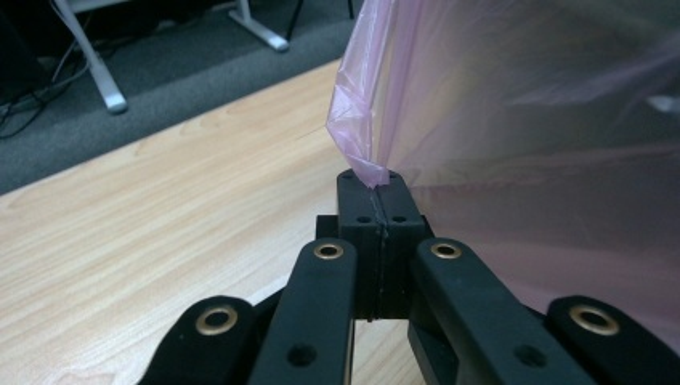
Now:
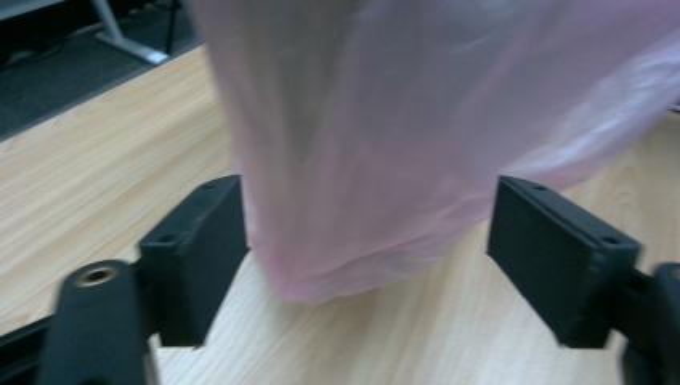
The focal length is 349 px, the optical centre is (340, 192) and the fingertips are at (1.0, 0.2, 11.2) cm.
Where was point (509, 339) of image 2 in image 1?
out of view
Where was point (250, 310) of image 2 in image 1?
out of view
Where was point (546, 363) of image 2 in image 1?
out of view
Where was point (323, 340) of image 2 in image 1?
out of view
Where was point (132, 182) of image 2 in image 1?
[244, 223]
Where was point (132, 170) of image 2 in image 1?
[246, 208]
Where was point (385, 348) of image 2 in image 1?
out of view
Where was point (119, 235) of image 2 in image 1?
[224, 290]
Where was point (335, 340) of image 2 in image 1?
out of view
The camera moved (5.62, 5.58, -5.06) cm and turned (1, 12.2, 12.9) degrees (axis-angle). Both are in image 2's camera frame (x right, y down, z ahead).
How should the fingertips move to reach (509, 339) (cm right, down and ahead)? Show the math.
Match in image 1: out of view, so can't triangulate
Depth ≈ 20.9 cm
Right of the camera = (x - centre x) × depth / focal length = (509 - 340) × 20.9 / 349 = 10.1 cm
Down from the camera = (y - centre y) × depth / focal length = (339 - 192) × 20.9 / 349 = 8.8 cm
Offset = (right, down, depth) - fingertips = (10.1, 8.8, 20.9) - (1.0, 0.2, 11.2) = (9.1, 8.6, 9.7) cm
Would the fingertips close on that exact spot? no
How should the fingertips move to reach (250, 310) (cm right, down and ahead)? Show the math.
Match in image 1: out of view, so can't triangulate
Depth ≈ 21.6 cm
Right of the camera = (x - centre x) × depth / focal length = (250 - 340) × 21.6 / 349 = -5.6 cm
Down from the camera = (y - centre y) × depth / focal length = (310 - 192) × 21.6 / 349 = 7.3 cm
Offset = (right, down, depth) - fingertips = (-5.6, 7.3, 21.6) - (1.0, 0.2, 11.2) = (-6.6, 7.1, 10.4) cm
Would the fingertips close on that exact spot? no
